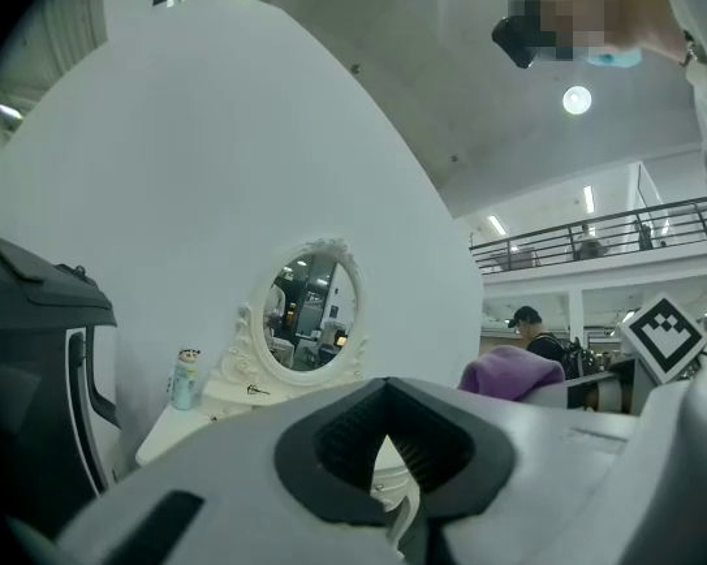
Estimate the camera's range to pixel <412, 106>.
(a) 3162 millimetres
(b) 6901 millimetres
a
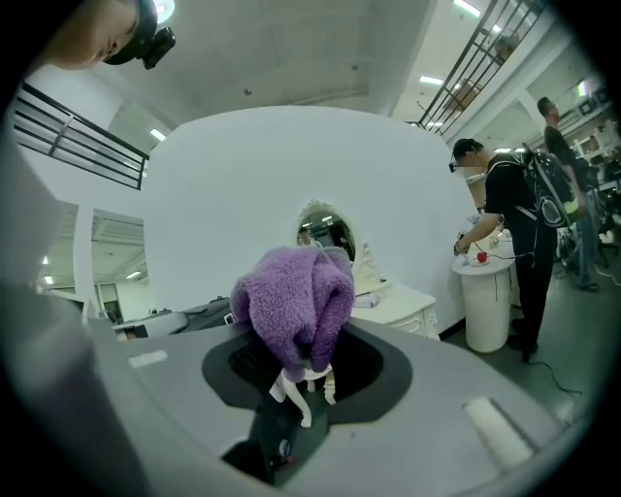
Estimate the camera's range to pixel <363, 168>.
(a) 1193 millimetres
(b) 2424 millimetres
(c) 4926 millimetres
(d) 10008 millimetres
a
